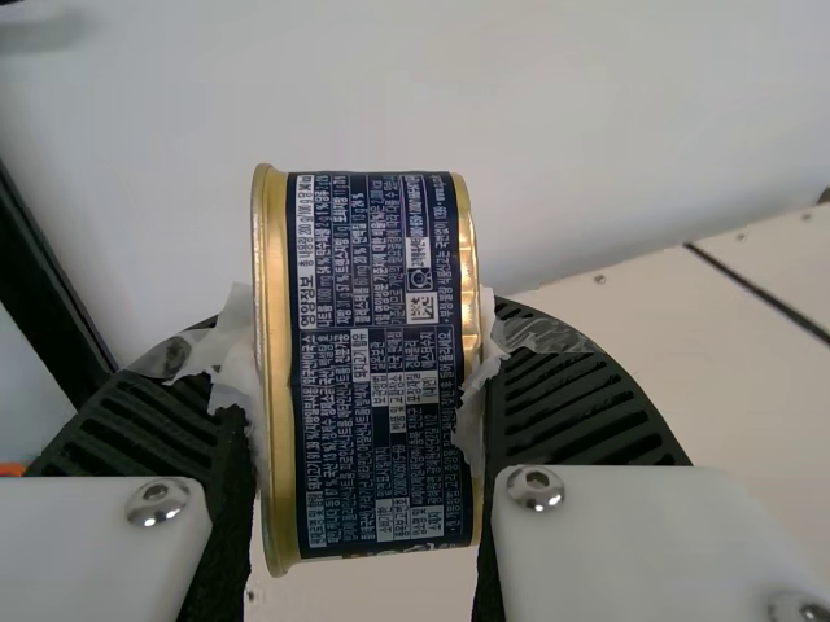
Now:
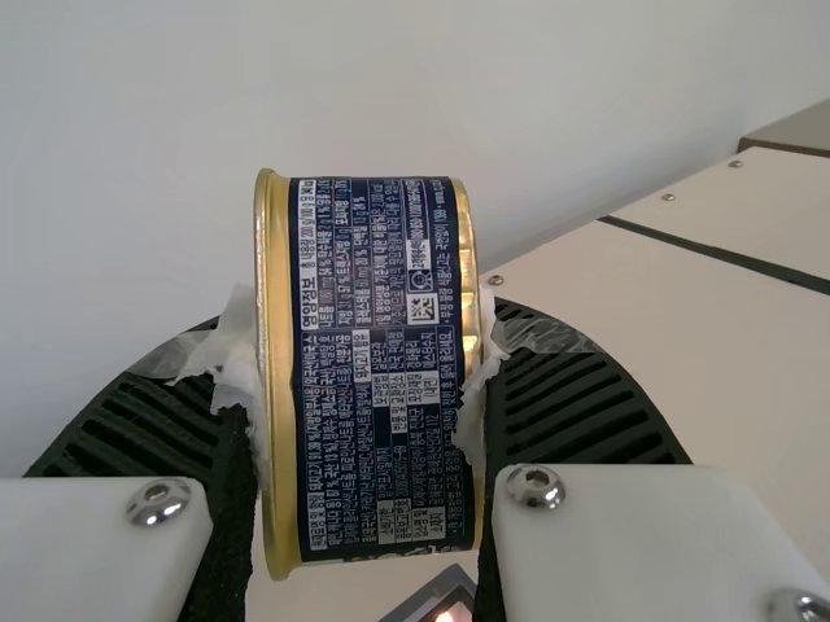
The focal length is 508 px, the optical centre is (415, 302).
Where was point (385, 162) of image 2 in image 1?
[543, 193]
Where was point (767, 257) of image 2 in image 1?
[796, 304]
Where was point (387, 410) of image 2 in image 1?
moved
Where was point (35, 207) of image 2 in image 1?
hidden
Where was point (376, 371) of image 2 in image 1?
moved
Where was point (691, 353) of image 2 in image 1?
[717, 361]
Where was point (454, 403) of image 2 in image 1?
moved
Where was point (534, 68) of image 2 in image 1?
[662, 141]
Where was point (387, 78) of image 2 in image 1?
[560, 142]
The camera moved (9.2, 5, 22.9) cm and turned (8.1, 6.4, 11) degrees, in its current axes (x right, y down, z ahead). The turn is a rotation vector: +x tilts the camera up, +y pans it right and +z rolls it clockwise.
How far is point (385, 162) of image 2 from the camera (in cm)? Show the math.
Match in image 1: (543, 193)
Lens distortion: small
Without the rotation = (543, 193) rotated by (-8.1, -6.4, -11) degrees = (467, 251)
Parallax in y = 251 - 162 = 89 px
Pixels from centre = 251 - 302 = -51 px
Depth = (focal length * move down - pixels from centre * move ahead) / parallax = (508 * 5 - (-51) * 22.9) / 89 = (2540 - (-1167.9)) / 89 = 3707.9 / 89 = 41.7 cm
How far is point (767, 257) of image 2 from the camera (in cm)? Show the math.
Match in image 1: (796, 304)
Lens distortion: small
Without the rotation = (796, 304) rotated by (-8.1, -6.4, -11) degrees = (715, 310)
Parallax in y = 310 - 257 = 53 px
Pixels from centre = 310 - 302 = 8 px
Depth = (focal length * move down - pixels from centre * move ahead) / parallax = (508 * 5 - 8 * 22.9) / 53 = (2540 - 183.2) / 53 = 2356.8 / 53 = 44.5 cm
